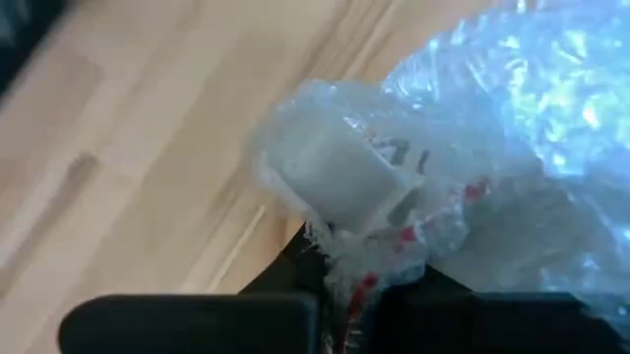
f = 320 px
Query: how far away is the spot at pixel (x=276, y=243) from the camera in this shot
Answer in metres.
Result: It's roughly 0.252 m from the lens.
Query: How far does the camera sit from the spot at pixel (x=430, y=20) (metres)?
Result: 0.276 m or so.
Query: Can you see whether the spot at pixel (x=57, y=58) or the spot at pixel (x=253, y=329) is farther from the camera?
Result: The spot at pixel (x=57, y=58) is the farther one.
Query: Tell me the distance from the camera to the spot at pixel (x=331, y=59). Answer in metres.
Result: Roughly 0.263 m.
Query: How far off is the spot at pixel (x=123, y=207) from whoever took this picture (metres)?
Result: It's roughly 0.234 m from the lens.
